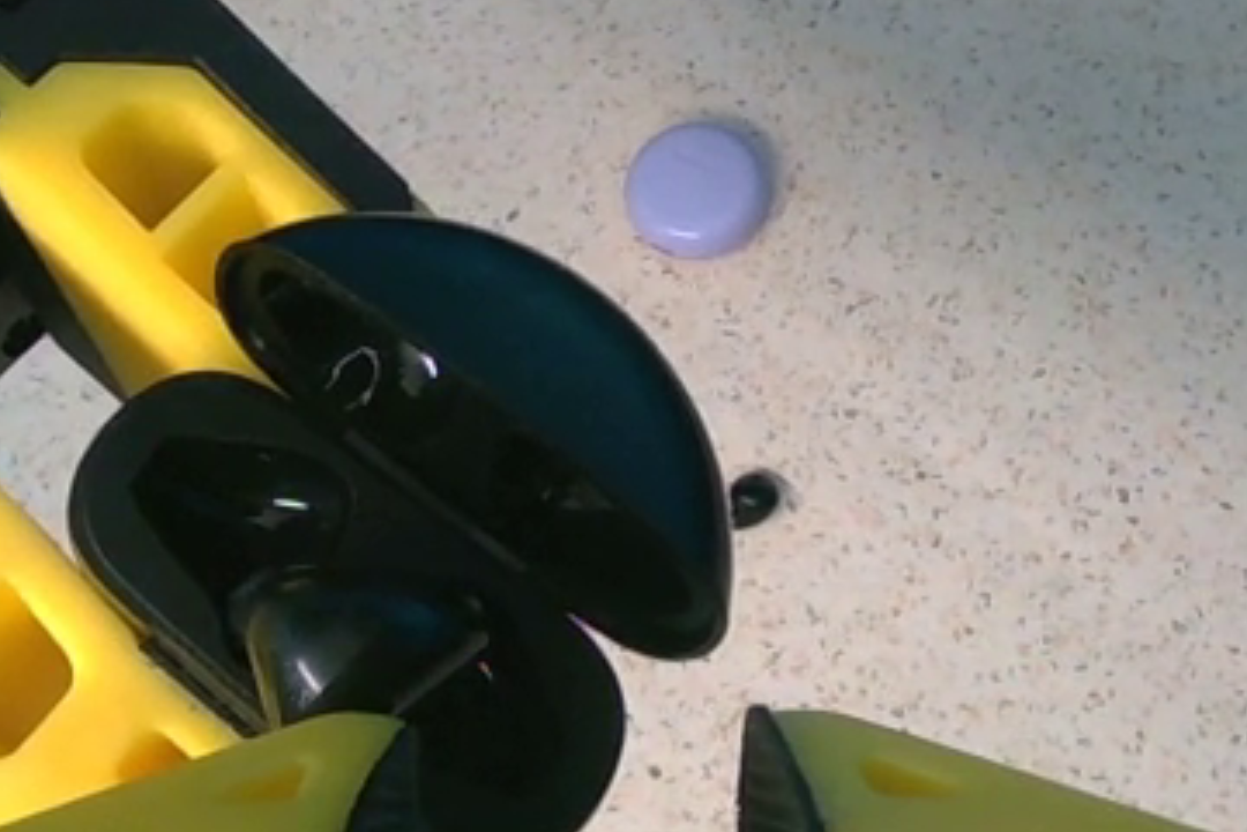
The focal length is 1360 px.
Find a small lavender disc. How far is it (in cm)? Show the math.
Location: (694, 185)
Edges: (625, 187), (777, 187)
Size in the image = 777 - 625 = 152 px
True size ≈ 5.2 cm
Depth = focal length * true size / size in the image = 1360 * 5.2 / 152 = 46.5 cm
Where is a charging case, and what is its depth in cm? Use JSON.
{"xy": [219, 483], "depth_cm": 10.7}
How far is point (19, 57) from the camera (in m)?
0.118
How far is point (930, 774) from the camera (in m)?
0.077
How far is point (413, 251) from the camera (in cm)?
10.3
